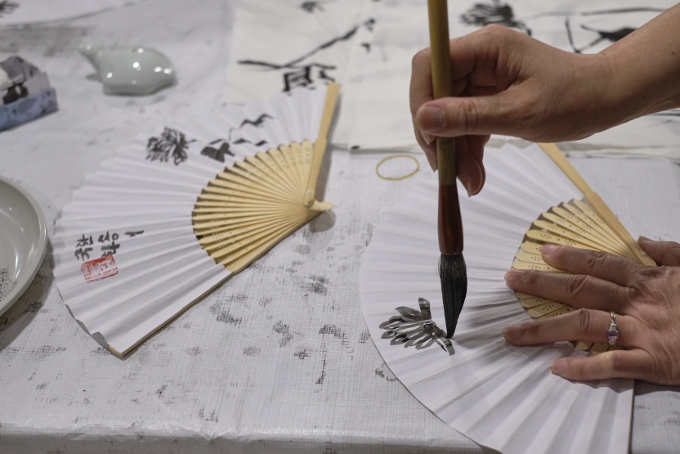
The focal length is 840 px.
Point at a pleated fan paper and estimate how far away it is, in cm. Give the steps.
Pixel: (187, 211)
Endpoints: (64, 302), (337, 96)
Span in the image = sqrt((337 - 64)^2 + (302 - 96)^2) = 342 px
Actual span ≈ 26.0 cm
Depth = focal length * actual span / span in the image = 840 * 26.0 / 342 = 63.9 cm
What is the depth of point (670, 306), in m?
0.53
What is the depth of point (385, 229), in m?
0.62
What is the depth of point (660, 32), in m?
0.55
